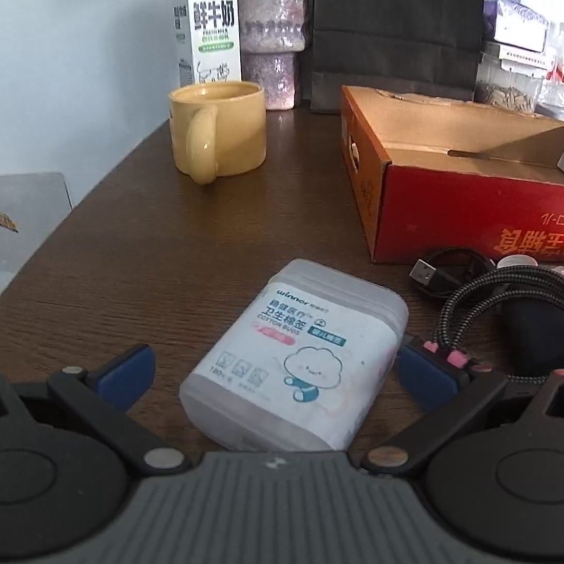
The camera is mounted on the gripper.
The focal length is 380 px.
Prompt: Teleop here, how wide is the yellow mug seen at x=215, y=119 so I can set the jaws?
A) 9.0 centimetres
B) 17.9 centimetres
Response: A

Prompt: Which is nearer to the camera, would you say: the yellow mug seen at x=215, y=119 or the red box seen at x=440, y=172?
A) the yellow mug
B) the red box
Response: B

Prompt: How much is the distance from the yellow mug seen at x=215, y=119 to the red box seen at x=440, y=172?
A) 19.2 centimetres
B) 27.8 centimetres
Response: A

